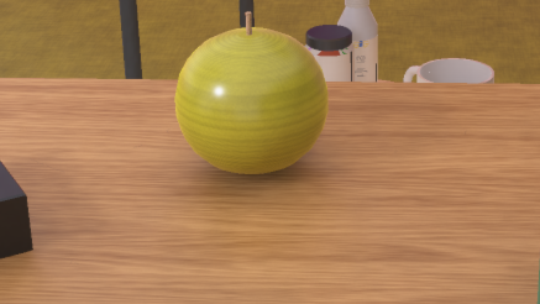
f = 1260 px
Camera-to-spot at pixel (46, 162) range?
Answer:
59.4cm
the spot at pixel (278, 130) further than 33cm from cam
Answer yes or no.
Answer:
yes
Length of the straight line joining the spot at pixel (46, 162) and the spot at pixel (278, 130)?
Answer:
12.1cm
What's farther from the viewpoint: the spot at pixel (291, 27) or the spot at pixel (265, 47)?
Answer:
the spot at pixel (291, 27)
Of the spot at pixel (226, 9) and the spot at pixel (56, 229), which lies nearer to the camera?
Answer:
the spot at pixel (56, 229)
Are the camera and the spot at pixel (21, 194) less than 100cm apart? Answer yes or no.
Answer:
yes
